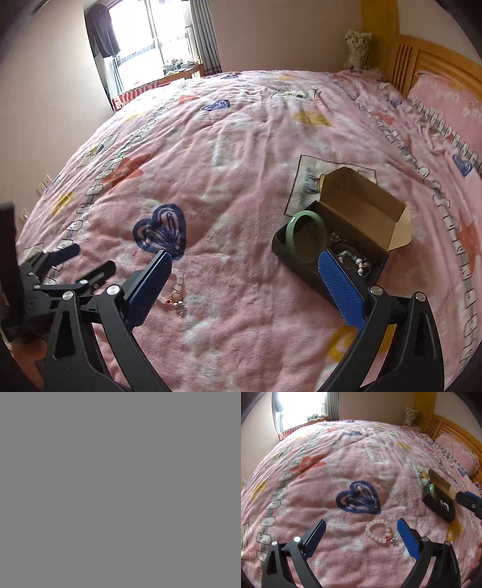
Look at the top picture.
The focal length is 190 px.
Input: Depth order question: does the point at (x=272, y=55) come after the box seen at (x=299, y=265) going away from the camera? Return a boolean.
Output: true
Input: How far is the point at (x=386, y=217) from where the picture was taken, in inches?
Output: 10.5 in
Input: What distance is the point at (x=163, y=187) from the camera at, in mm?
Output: 379 mm
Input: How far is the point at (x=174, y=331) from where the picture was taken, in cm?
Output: 19.8 cm
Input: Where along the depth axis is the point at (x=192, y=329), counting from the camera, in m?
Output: 0.200 m
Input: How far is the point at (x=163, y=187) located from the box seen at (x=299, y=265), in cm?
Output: 31.6 cm
